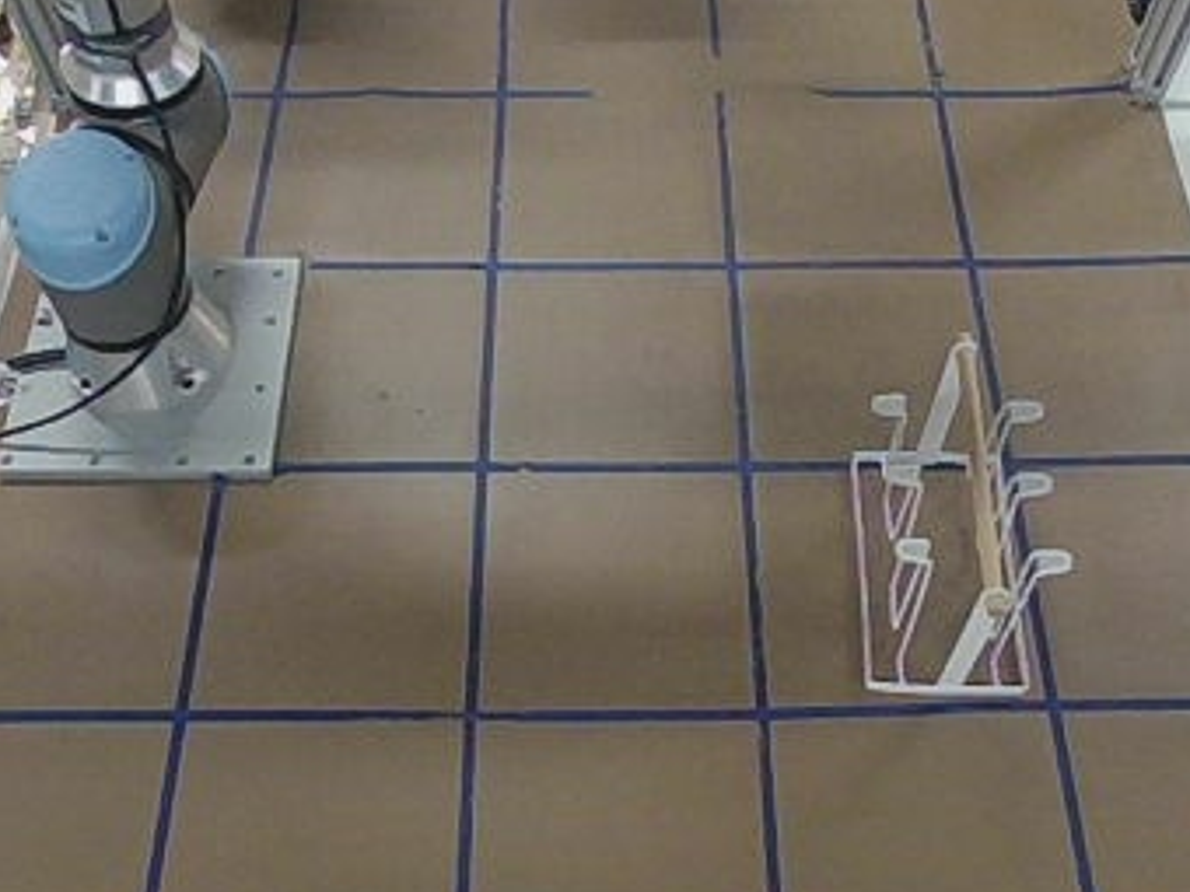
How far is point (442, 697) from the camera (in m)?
1.07
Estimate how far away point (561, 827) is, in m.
1.02
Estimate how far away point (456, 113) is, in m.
1.41
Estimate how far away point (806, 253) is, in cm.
130.8
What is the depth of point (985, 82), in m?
1.43
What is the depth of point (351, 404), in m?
1.22
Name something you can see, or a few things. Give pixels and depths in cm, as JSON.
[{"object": "white wire cup rack", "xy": [943, 589], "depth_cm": 111.7}]
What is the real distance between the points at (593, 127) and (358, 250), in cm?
29.4
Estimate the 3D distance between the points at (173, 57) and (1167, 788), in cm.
100.1
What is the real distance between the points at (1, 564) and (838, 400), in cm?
76.9
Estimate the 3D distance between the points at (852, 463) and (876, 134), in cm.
42.8
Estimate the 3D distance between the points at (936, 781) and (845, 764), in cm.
7.3
